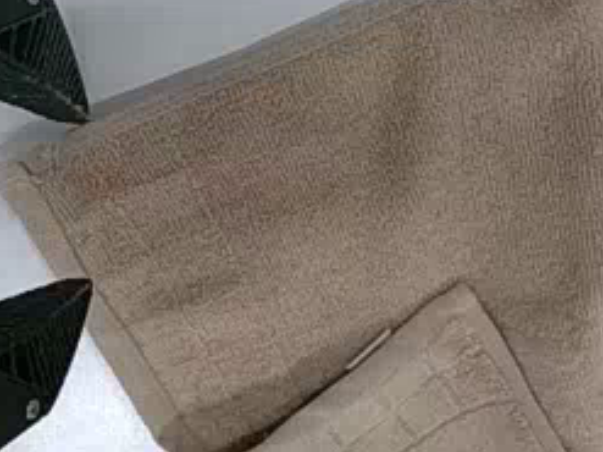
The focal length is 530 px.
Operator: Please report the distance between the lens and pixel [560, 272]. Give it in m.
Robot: It's roughly 0.252 m from the lens.
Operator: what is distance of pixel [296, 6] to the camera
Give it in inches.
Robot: It's 7.5 in away.
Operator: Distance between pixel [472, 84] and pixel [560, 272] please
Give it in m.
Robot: Around 0.100 m.
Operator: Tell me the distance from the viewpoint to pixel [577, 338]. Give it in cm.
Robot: Roughly 26.3 cm.
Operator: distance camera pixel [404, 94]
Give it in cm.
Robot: Looks like 21.4 cm.
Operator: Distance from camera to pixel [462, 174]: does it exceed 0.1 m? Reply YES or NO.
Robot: YES
